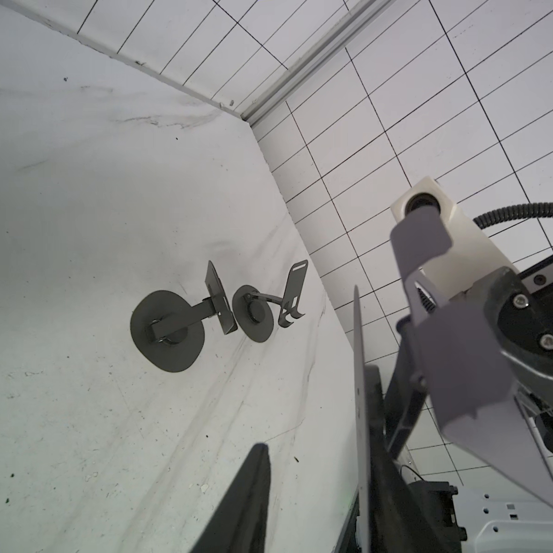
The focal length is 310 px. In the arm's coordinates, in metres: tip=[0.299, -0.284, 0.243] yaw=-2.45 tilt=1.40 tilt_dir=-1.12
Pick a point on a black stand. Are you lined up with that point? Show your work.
Black stand: at (164, 323)
Going straight down, the gripper lands at: (6, 540)
Error right in the picture ~ 0.033 m
Error up in the picture ~ 0.164 m
Picture right, in the arm's axes = (cos(yaw), sin(yaw)) = (cos(-2.45), sin(-2.45)) = (-0.770, -0.638)
Picture up, in the arm's axes = (-sin(yaw), cos(yaw)) = (0.638, -0.770)
Move = error right * picture right + error up * picture up = 0.033 * (-0.770, -0.638) + 0.164 * (0.638, -0.770) = (0.079, -0.147) m
New position = tip + move = (0.299, -0.284) + (0.079, -0.147) = (0.378, -0.431) m
Distance to move = sqrt(0.079**2 + (-0.147)**2) = 0.167 m
Lined up (within 0.02 m)? 0.167 >= 0.02, so no
